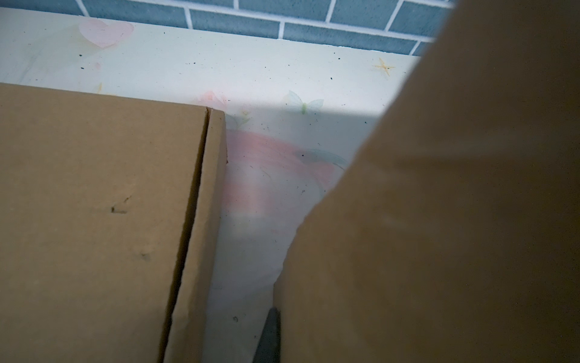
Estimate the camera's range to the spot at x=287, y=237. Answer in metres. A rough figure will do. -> 0.16
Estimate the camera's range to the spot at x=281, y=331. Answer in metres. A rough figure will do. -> 0.08
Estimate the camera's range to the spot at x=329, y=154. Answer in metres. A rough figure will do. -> 0.20
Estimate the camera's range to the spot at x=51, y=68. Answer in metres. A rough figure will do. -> 0.19
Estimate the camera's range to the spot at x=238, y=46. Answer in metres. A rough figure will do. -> 0.25
